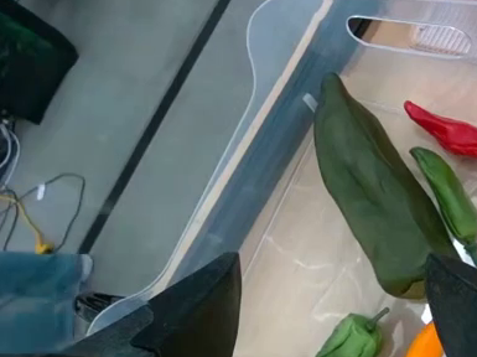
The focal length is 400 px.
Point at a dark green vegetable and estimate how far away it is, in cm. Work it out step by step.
Location: (384, 203)
Endpoints: (339, 206), (408, 168)
Apparent span = √((408 - 339)² + (206 - 168)²) = 79 px
Actual span ≈ 3.8 cm
Depth = focal length · actual span / apparent span = 400 · 3.8 / 79 = 19.2 cm
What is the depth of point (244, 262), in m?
0.250
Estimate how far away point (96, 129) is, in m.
1.889
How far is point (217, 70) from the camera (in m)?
1.603
